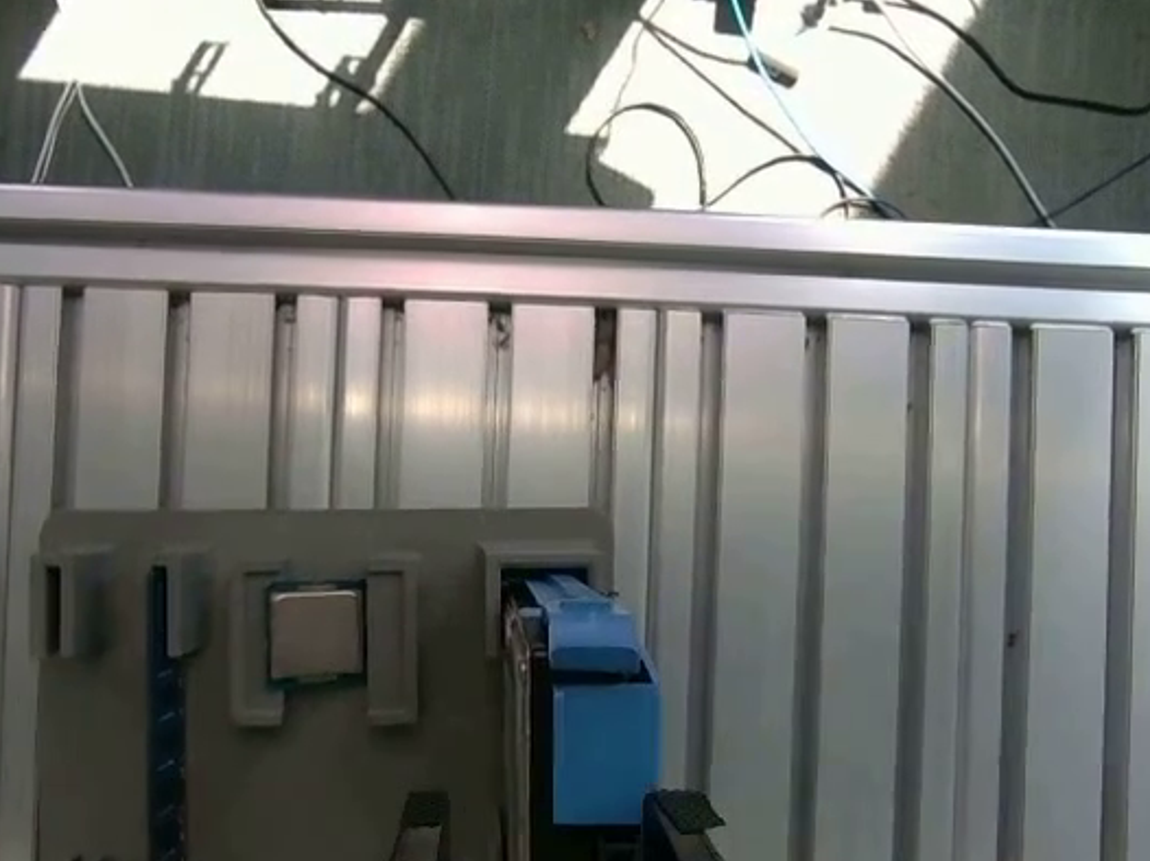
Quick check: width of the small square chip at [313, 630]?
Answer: ~3.2 centimetres
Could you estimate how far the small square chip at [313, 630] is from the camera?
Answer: ~30.1 centimetres
